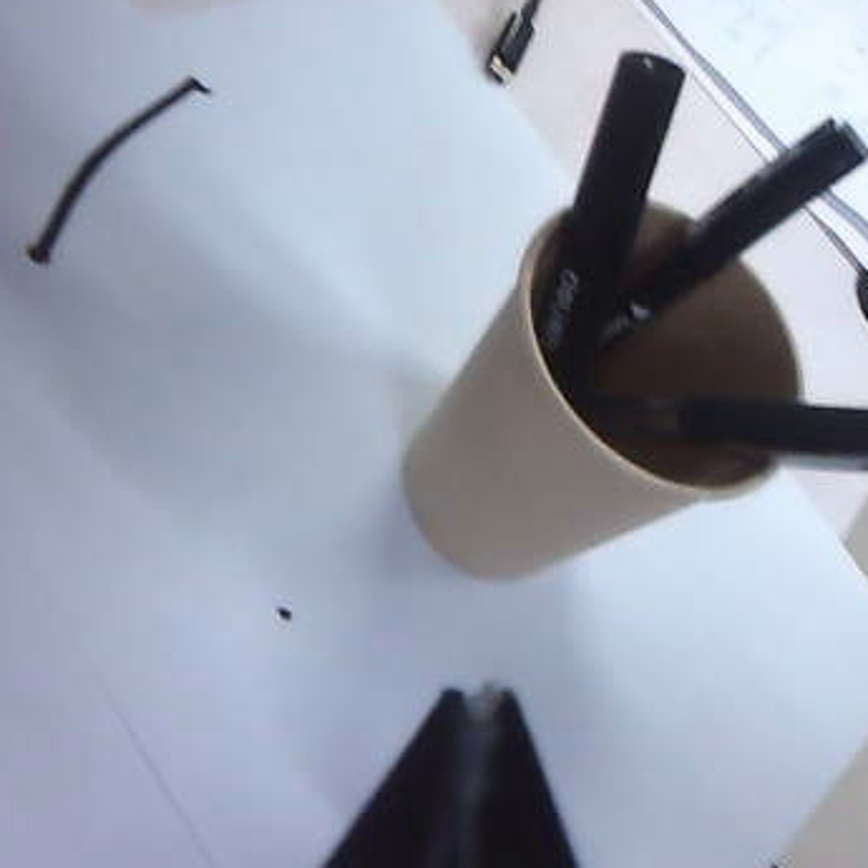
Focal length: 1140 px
remaining gripper advance to the paper cup at (527,471): 0.138 metres
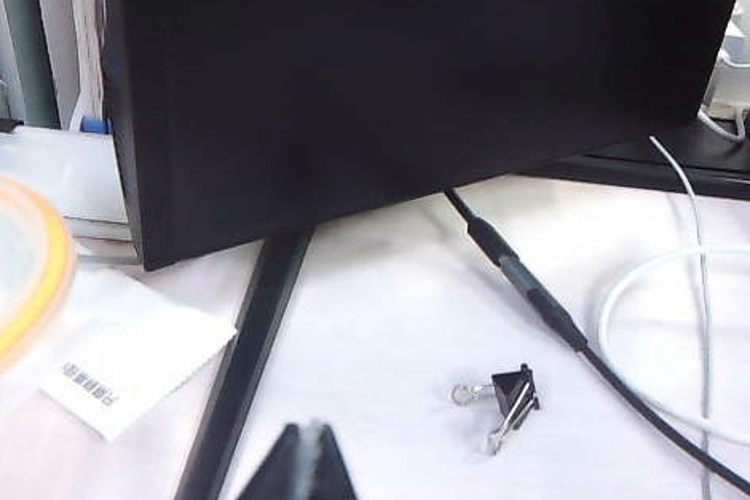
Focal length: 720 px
remaining gripper advance to the monitor stand at (240,365): 0.168 metres
